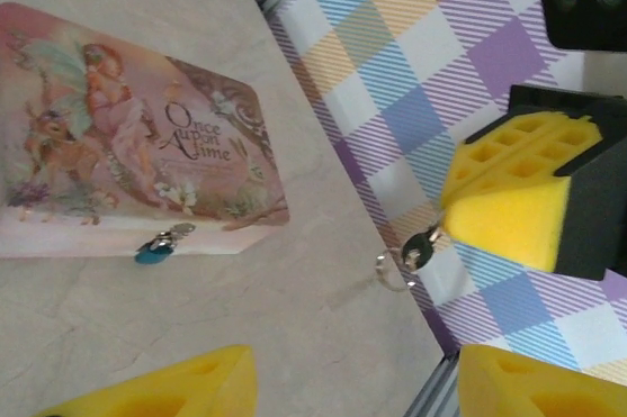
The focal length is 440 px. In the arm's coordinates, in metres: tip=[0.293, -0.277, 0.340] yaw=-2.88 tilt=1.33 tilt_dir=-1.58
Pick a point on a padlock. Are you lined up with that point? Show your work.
Padlock: at (155, 251)
Spot straight below the gripper: below the picture
Error right in the picture ~ 0.040 m
Error up in the picture ~ 0.192 m
Picture right, in the arm's axes = (cos(yaw), sin(yaw)) = (cos(-2.88), sin(-2.88)) = (-0.966, -0.259)
Picture up, in the arm's axes = (-sin(yaw), cos(yaw)) = (0.259, -0.966)
Move = error right * picture right + error up * picture up = 0.040 * (-0.966, -0.259) + 0.192 * (0.259, -0.966) = (0.011, -0.196) m
Goal = tip + move = (0.293, -0.277) + (0.011, -0.196) = (0.304, -0.473) m
Length of the move = sqrt(0.011**2 + (-0.196)**2) = 0.196 m
Lined up (within 0.02 m)? 0.196 >= 0.02, so no
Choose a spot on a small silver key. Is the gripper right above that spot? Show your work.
Small silver key: at (419, 251)
Spot straight below the gripper: below the picture
Error right in the picture ~ 0.037 m
Error up in the picture ~ 0.053 m
Picture right, in the arm's axes = (cos(yaw), sin(yaw)) = (cos(-2.88), sin(-2.88)) = (-0.966, -0.259)
Picture up, in the arm's axes = (-sin(yaw), cos(yaw)) = (0.259, -0.966)
Move = error right * picture right + error up * picture up = 0.037 * (-0.966, -0.259) + 0.053 * (0.259, -0.966) = (-0.022, -0.061) m
Goal = tip + move = (0.293, -0.277) + (-0.022, -0.061) = (0.271, -0.338) m
Length of the move = sqrt((-0.022)**2 + (-0.061)**2) = 0.065 m
Lined up (within 0.02 m)? 0.065 >= 0.02, so no
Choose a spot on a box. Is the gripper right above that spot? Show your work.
Box: at (125, 133)
Spot straight below the gripper: below the picture
Error right in the picture ~ -0.031 m
Error up in the picture ~ 0.246 m
Picture right, in the arm's axes = (cos(yaw), sin(yaw)) = (cos(-2.88), sin(-2.88)) = (-0.966, -0.259)
Picture up, in the arm's axes = (-sin(yaw), cos(yaw)) = (0.259, -0.966)
Move = error right * picture right + error up * picture up = -0.031 * (-0.966, -0.259) + 0.246 * (0.259, -0.966) = (0.094, -0.230) m
Goal = tip + move = (0.293, -0.277) + (0.094, -0.230) = (0.387, -0.507) m
Length of the move = sqrt(0.094**2 + (-0.230)**2) = 0.248 m
Lined up (within 0.02 m)? 0.248 >= 0.02, so no
